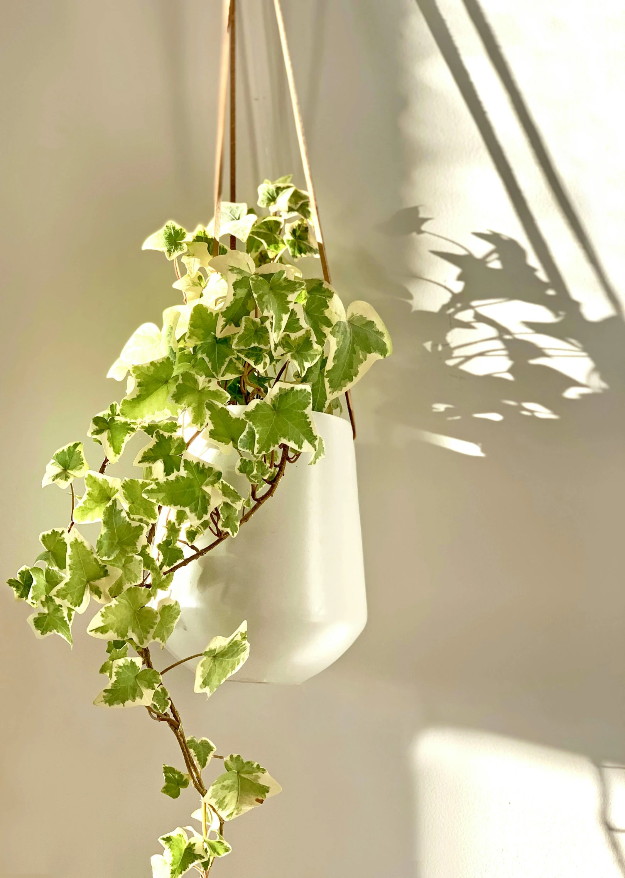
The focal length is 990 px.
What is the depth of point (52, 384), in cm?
65.0
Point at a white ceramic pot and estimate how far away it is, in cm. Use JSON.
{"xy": [282, 570], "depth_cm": 53.1}
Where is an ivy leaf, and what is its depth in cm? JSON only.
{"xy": [355, 347], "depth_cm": 57.1}
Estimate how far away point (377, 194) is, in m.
0.71
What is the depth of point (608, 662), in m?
0.64
